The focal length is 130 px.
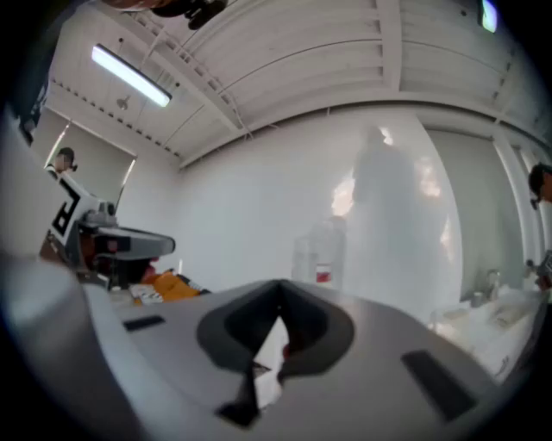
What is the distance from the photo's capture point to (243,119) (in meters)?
1.63

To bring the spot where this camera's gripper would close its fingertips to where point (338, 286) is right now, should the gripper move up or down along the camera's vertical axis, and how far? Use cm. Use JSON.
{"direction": "down", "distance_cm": 42.9}

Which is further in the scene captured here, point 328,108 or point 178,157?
point 178,157

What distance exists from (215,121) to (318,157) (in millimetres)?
1727

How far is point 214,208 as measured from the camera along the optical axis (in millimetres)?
1610

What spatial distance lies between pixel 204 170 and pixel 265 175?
4.654 ft

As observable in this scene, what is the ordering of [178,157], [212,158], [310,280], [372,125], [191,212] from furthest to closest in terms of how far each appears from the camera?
[178,157] > [212,158] > [191,212] > [372,125] > [310,280]

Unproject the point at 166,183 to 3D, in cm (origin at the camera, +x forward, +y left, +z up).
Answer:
(217.3, 237.5, 71.4)

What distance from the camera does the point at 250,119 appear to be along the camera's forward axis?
160.5 cm

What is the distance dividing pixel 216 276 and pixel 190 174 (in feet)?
7.37

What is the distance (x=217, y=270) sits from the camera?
4.246ft

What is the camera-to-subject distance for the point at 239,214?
1.37 m

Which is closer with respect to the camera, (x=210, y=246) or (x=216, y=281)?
(x=216, y=281)

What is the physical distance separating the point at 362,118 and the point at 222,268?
7.240 feet

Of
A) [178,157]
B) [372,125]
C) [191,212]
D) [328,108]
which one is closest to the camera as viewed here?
[372,125]

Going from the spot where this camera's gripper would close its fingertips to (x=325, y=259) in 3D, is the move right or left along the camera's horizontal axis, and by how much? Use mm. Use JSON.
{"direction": "right", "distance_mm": 258}

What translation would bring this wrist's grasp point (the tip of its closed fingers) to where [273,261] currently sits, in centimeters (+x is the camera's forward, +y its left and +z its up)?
(94.5, 4.5, -31.9)

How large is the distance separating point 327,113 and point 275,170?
976 millimetres

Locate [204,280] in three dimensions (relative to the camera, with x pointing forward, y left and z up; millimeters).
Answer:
(1354, 911, -770)

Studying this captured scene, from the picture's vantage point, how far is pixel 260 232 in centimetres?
119.0

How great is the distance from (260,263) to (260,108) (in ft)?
6.31

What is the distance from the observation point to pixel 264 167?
141.3 cm

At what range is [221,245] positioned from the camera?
4.499 feet

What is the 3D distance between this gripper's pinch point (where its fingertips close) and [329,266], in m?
0.67

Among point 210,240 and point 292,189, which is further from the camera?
point 210,240

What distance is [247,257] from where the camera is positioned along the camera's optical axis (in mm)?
1174

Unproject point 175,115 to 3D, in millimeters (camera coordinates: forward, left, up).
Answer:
(1404, 1657, 1607)
